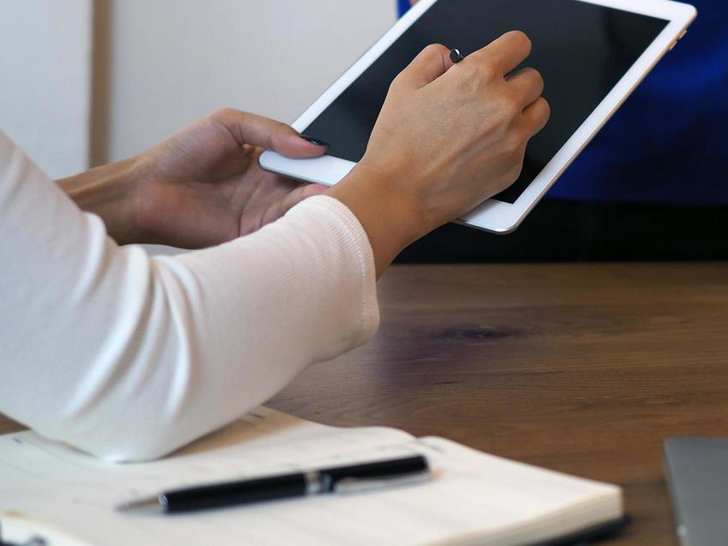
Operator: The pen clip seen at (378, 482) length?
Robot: 4.1 cm
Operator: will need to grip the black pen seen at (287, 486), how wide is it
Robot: 0.9 cm
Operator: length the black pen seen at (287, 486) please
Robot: 12.9 cm
